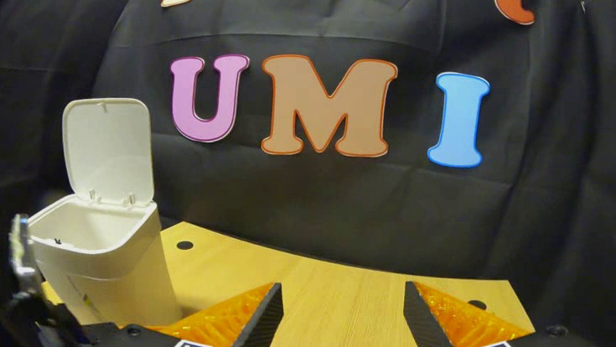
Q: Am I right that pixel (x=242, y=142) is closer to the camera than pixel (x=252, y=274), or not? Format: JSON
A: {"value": false}
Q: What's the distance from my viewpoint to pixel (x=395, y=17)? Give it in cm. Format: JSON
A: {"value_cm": 61.1}
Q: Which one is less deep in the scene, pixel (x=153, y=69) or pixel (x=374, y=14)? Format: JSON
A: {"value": "pixel (x=374, y=14)"}
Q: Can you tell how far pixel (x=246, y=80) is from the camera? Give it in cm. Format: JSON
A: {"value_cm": 72.3}
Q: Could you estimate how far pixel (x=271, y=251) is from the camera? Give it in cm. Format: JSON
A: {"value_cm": 73.4}
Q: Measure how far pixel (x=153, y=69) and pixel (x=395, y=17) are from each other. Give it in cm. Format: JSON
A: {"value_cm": 80.1}
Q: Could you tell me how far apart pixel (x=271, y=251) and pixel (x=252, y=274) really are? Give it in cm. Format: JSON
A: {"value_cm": 12.7}
